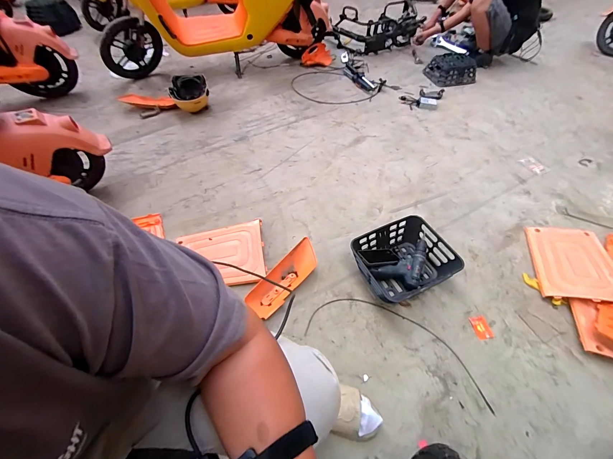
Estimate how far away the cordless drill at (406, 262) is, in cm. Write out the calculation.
Opposite edges: (370, 269), (424, 269)
Physical span: about 19.3 cm
Apparent span = 424 - 370 = 54 px
Focal length: about 280 px
Depth = focal length * physical span / apparent span = 280 * 19.3 / 54 = 100.1 cm
